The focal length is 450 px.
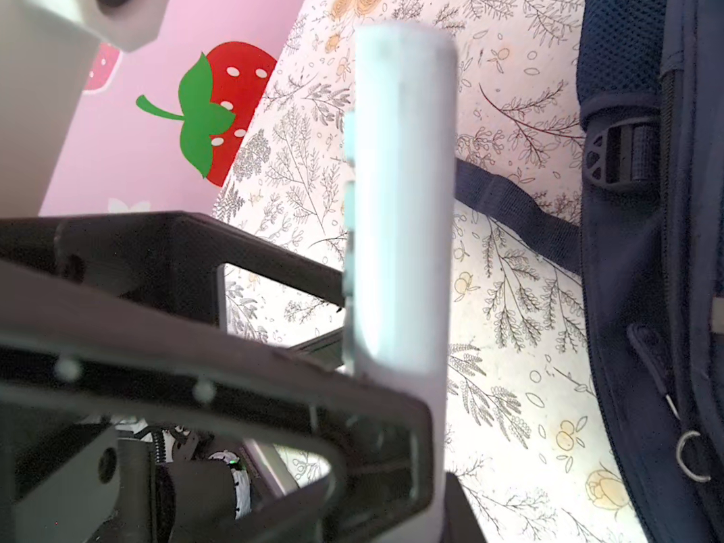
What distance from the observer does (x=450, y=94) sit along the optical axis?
2.52 inches

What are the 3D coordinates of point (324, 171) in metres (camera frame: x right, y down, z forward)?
(-0.032, -0.085, 0.408)

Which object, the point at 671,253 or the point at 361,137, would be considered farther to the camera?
the point at 671,253

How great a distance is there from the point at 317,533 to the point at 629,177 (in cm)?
18.8

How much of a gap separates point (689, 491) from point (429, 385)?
0.120 m

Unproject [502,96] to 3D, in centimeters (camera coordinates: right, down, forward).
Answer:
(9.5, -11.1, 29.3)

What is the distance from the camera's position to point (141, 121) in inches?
20.26

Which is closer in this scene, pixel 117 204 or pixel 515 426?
pixel 515 426

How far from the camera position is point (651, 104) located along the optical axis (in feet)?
0.621

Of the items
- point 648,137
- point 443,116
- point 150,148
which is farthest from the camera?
point 150,148

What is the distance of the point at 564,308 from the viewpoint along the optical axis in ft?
0.787

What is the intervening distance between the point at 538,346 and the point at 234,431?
0.215m

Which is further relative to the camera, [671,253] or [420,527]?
[671,253]

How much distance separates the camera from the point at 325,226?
15.38 inches

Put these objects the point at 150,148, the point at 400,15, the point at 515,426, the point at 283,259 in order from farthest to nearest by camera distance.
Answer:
the point at 150,148, the point at 400,15, the point at 515,426, the point at 283,259

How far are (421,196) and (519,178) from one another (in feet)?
0.754

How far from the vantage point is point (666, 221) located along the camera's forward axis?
0.521 feet

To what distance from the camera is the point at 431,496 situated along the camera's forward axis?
7.0 cm

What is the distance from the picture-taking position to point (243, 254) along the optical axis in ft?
0.395

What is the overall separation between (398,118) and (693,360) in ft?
0.384

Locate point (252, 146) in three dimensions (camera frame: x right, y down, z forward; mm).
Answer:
(-116, -128, 496)

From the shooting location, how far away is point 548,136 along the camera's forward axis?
26.4 centimetres

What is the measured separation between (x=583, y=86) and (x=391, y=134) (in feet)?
0.654
